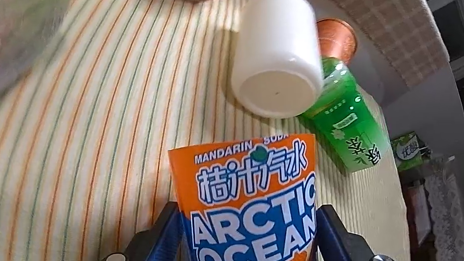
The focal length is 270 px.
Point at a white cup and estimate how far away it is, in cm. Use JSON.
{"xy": [276, 71], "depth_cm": 17.4}
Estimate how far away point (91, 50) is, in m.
0.140
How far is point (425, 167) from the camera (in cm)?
93.7
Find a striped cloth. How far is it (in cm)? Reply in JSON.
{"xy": [52, 172], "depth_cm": 10.6}
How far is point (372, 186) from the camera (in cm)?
34.8
